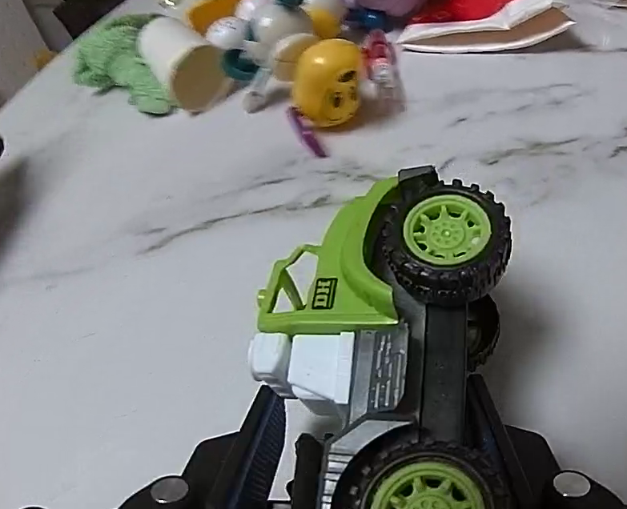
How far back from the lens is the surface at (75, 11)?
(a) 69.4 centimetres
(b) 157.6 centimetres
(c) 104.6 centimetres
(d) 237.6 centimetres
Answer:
d
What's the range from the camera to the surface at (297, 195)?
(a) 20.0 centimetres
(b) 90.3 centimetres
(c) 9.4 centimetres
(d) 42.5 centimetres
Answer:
a
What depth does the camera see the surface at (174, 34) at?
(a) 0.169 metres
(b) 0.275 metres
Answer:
b
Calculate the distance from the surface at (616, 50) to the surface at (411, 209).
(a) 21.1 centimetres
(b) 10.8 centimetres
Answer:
a
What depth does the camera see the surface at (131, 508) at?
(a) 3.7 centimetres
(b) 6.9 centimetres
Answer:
b
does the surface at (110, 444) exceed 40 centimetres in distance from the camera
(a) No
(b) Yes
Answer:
a
